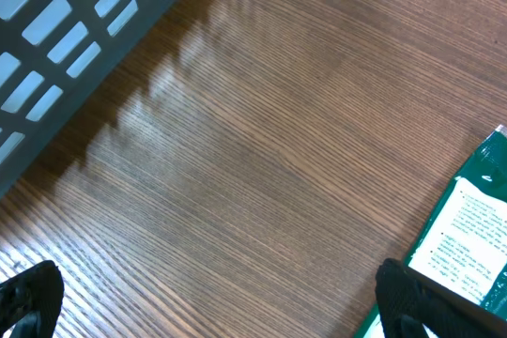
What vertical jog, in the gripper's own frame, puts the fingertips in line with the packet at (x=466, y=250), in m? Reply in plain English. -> The up/down offset of the packet at (x=466, y=250) from the tool axis, in the gripper's frame, is 0.066 m down.
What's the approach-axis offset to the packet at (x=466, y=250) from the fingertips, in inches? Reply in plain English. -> The along-axis distance from the fingertips to the packet at (x=466, y=250) works out to 3.5 in.
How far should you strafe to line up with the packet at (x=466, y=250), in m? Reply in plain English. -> The left-right offset of the packet at (x=466, y=250) with respect to the end effector is 0.166 m to the right.
